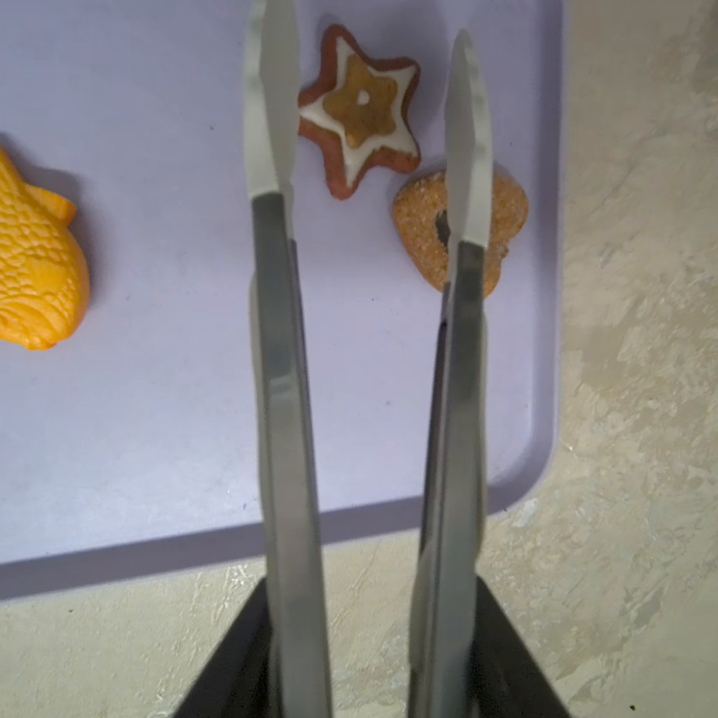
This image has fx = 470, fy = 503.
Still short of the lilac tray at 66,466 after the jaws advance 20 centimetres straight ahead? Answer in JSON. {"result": false}
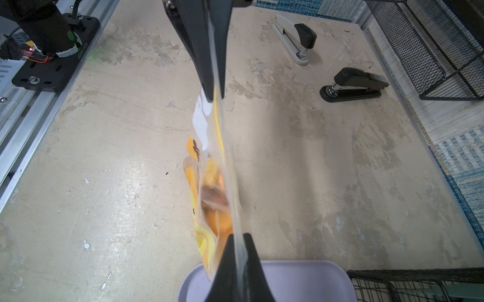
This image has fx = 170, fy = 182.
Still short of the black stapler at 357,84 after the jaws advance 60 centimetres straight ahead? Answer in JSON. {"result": false}
